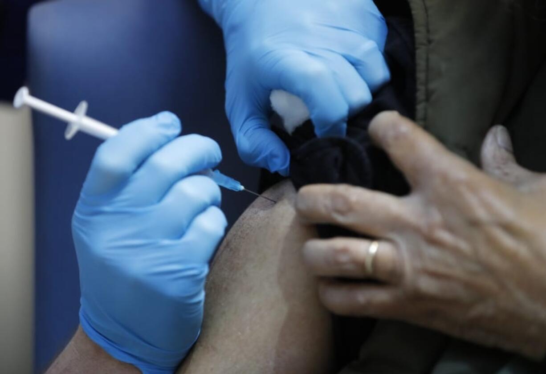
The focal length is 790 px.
Tell me how long the gold wedding ring seen at column 371, row 256 is, end to end. Tell me briefly.
=> It measures roughly 1.7 cm.
Tell me how long the syringe seen at column 103, row 130 is, end to end. Tell me briefly.
=> It measures roughly 15.9 cm.
Any idea how far the gold wedding ring seen at column 371, row 256 is from the white cotton ball seen at column 289, row 109? Tell me briefly.
=> Close to 12.9 cm.
From the camera's point of view, is the syringe seen at column 103, row 130 or the gold wedding ring seen at column 371, row 256 farther away? Tell me briefly.
=> The syringe.
